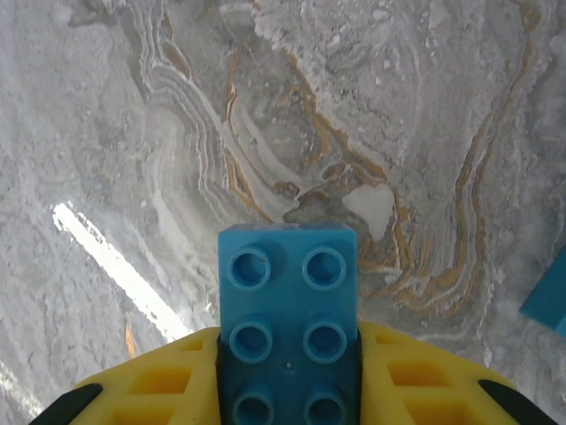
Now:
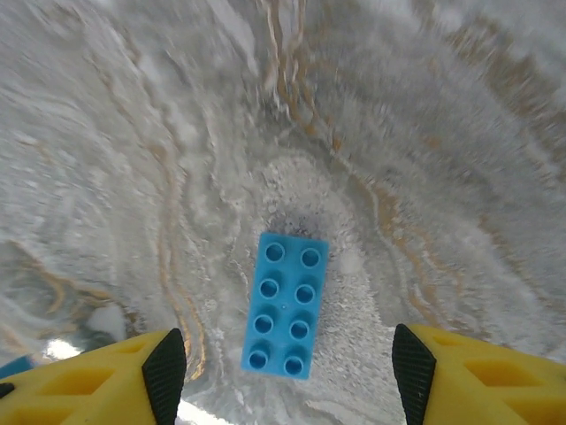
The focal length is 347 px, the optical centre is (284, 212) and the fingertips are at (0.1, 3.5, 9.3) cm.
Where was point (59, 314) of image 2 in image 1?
[311, 172]
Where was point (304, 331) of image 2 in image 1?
out of view
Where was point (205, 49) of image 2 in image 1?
out of view
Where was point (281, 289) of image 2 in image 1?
out of view
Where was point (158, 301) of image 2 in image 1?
[444, 207]
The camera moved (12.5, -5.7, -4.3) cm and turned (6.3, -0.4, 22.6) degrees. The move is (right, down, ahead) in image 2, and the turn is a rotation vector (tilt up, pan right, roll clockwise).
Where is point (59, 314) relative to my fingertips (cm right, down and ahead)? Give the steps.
Match in image 1: (311, 172)
Lens distortion: small
With the camera's turn undone = (311, 172) rotated by (-6.3, 0.4, -22.6) degrees = (303, 202)
Parallax in x = 303 - 59 = 244 px
Pixels from centre = 303 - 284 = 19 px
Depth = (focal length * move right - pixels from centre * move ahead) / parallax = (347 * 12.5 - 19 * (-4.3)) / 244 = (4337.5 - (-81.7)) / 244 = 4419.2 / 244 = 18.1 cm
Right of the camera: about -11.9 cm
Down from the camera: about 5.4 cm
From the fingertips = (right, down, depth) - fingertips = (-11.9, 5.4, 18.1) - (0.1, 3.5, 9.3) = (-12.0, 1.9, 8.8) cm
Between the fingers? no
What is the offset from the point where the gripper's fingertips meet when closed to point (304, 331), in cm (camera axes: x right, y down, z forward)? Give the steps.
Match in image 1: out of view, so can't triangulate
Estimated depth: about 15.5 cm
Right of the camera = (x - centre x) * depth / focal length = (304 - 284) * 15.5 / 347 = 0.9 cm
Down from the camera = (y - centre y) * depth / focal length = (331 - 212) * 15.5 / 347 = 5.3 cm
From the fingertips = (right, down, depth) - fingertips = (0.9, 5.3, 15.5) - (0.1, 3.5, 9.3) = (0.8, 1.8, 6.2) cm
Between the fingers? no
